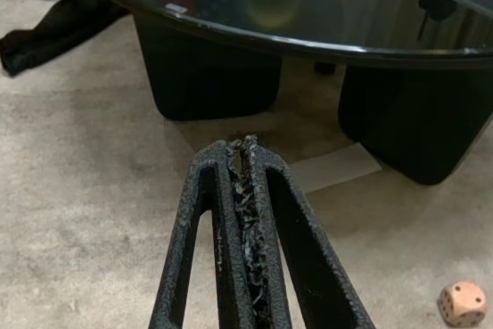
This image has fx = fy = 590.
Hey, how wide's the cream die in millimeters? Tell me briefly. About 64 millimetres, judging by the image.
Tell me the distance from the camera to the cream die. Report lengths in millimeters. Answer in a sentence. The depth is 794 millimetres.
